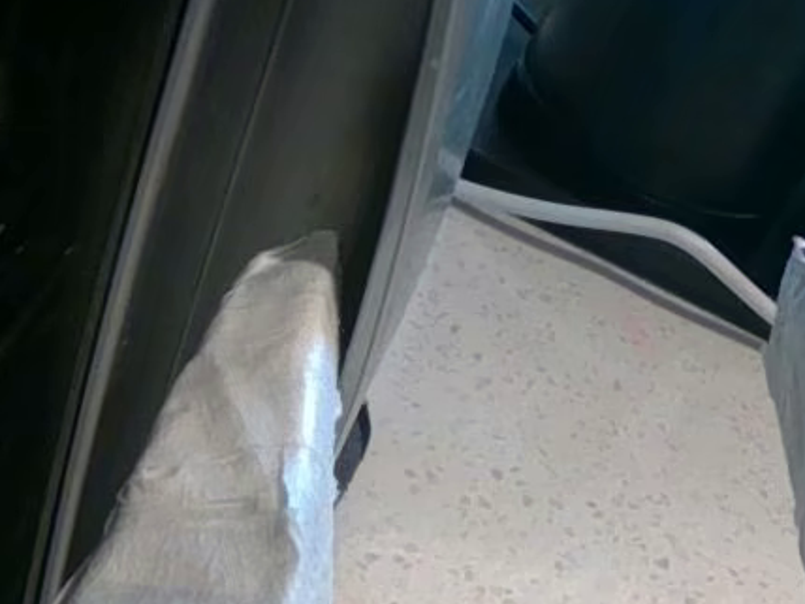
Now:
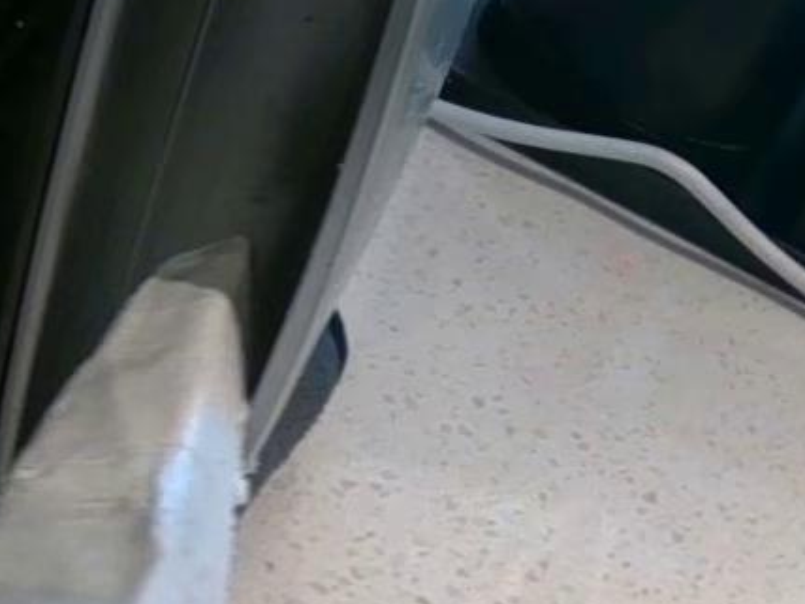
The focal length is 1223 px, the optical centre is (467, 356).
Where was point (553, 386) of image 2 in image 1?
[570, 456]
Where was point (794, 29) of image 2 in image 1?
[799, 104]
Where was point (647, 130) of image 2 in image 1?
[661, 203]
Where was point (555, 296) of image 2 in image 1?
[572, 366]
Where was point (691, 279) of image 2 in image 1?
[704, 346]
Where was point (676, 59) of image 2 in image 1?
[686, 134]
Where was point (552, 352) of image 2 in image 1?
[568, 422]
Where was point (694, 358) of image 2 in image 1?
[708, 424]
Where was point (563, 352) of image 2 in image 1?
[579, 422]
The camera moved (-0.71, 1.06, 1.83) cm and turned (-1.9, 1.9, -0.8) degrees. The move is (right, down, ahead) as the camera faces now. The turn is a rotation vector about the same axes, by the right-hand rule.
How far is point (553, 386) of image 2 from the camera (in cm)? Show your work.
In image 1: (570, 456)
Lens distortion: small
Corrected for the turn = (570, 456) rotated by (1.9, -1.9, 0.8) degrees = (528, 416)
Parallax in y = 416 - 386 = 30 px
Pixels from centre = 416 - 356 = 60 px
Depth = (focal length * move down - pixels from centre * move ahead) / parallax = (1223 * 1.06 - 60 * 1.83) / 30 = (1296.38 - 109.8) / 30 = 1186.58 / 30 = 39.6 cm
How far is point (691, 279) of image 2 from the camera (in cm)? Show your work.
In image 1: (704, 346)
Lens distortion: small
Corrected for the turn = (704, 346) rotated by (1.9, -1.9, 0.8) degrees = (663, 309)
Parallax in y = 309 - 279 = 30 px
Pixels from centre = 309 - 356 = -47 px
Depth = (focal length * move down - pixels from centre * move ahead) / parallax = (1223 * 1.06 - (-47) * 1.83) / 30 = (1296.38 - (-86.01)) / 30 = 1382.39 / 30 = 46.1 cm
